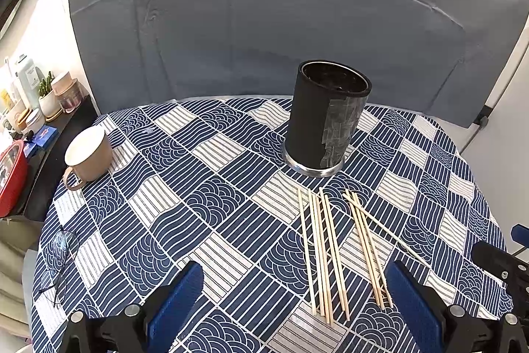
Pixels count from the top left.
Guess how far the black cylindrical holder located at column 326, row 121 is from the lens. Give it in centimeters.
28.9
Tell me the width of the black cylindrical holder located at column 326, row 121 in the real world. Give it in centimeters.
9.9
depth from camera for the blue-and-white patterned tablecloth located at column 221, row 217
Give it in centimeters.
31.6
